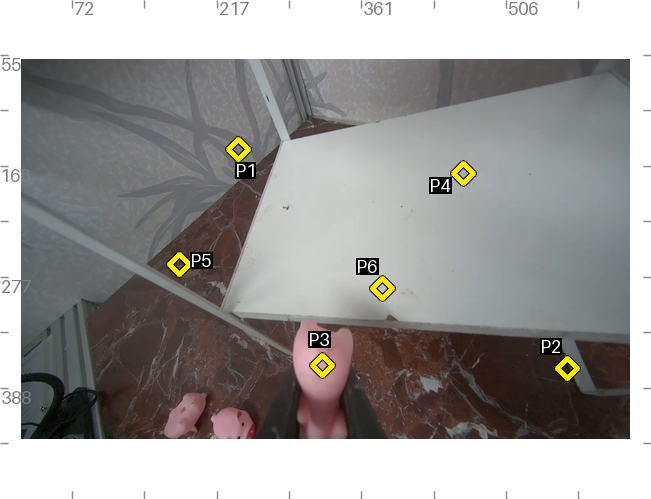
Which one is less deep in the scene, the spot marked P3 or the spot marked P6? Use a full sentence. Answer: When the spot marked P3 and the spot marked P6 are compared by distance to the camera, the closer is the spot marked P3.
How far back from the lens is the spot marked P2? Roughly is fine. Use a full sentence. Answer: In this image, the depth of the spot marked P2 is roughly 21 cm.
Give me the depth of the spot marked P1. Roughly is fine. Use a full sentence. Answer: From the viewpoint of this photo, the spot marked P1 is 59 cm away.
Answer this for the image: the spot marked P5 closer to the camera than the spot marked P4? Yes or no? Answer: no
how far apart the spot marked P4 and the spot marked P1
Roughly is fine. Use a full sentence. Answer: Taking depth into account, the spot marked P4 and the spot marked P1 are 58 cm apart.
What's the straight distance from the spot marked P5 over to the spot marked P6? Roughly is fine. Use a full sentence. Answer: From the spot marked P5 to the spot marked P6 it is 46 cm.
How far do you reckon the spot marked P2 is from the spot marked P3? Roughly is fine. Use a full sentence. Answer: The estimated distance from the spot marked P3 to the spot marked P2 is 28 cm.
